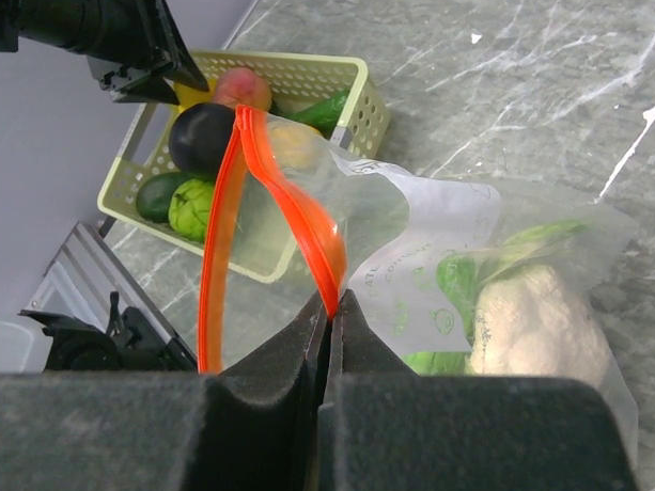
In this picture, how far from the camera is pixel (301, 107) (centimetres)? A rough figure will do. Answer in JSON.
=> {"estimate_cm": 53}
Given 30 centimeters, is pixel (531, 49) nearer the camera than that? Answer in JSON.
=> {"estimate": false}
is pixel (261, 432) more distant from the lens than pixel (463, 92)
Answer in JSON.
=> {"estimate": false}
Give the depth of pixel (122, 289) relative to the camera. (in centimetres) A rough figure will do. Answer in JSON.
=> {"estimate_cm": 60}
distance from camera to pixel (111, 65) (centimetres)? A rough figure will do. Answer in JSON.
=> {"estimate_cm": 44}
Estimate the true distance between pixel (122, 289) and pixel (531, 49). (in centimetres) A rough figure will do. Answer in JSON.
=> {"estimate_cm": 54}
